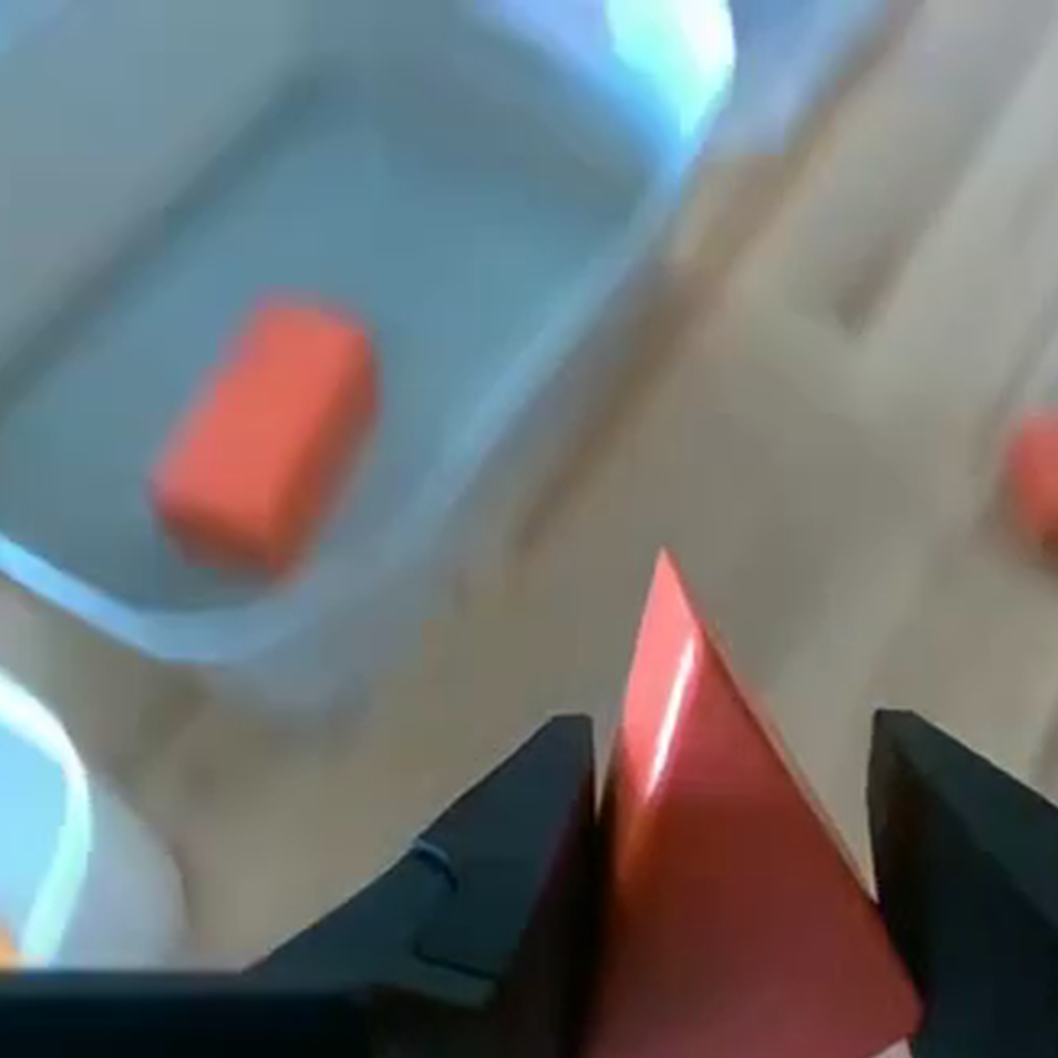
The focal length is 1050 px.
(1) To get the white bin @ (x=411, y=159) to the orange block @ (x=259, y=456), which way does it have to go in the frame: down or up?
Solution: down
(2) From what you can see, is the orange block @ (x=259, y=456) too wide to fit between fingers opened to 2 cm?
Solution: yes
